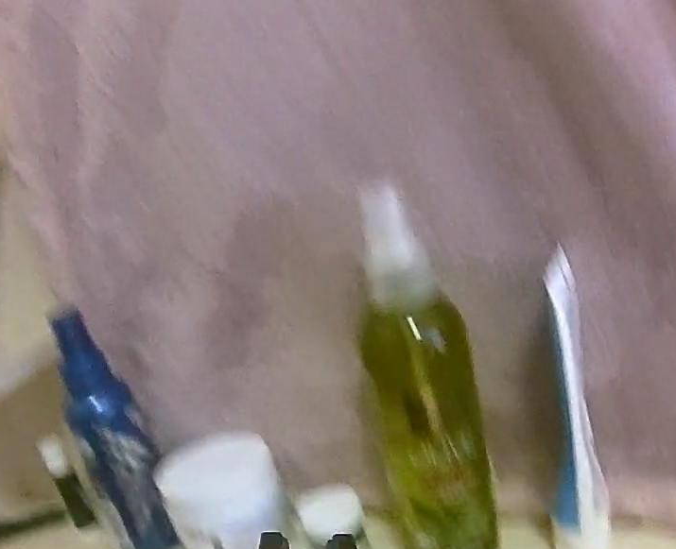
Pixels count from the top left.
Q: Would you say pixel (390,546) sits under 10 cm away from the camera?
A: No
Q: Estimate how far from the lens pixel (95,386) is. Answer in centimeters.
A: 36.4 cm
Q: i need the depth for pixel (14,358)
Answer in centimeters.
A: 39.6 cm
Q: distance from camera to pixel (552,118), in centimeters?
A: 27.2 cm
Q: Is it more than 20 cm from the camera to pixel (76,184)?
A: Yes
